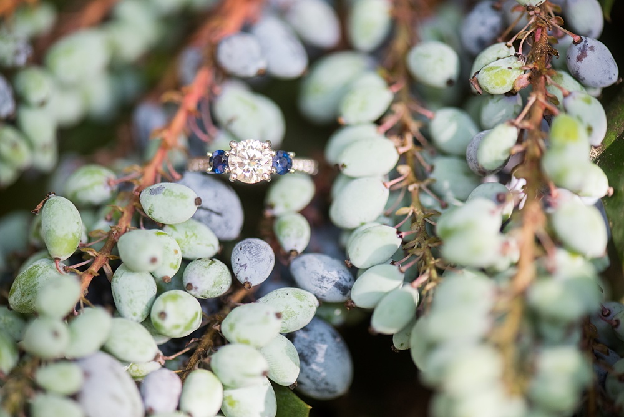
Looking through the camera, the round diamond center stone seen at (250,161) is about 12.4cm away.
From where the picture was taken, the pale green berry seen at (249,115) is about 13.5cm away.
From the look of it, the diamond engagement ring seen at (251,161) is 12.4cm from the camera.
End to end, the diamond engagement ring seen at (251,161) spans about 2.1cm.
Measured point to point, the diamond engagement ring seen at (251,161) and the pale green berry seen at (249,115) are 1.4cm apart.
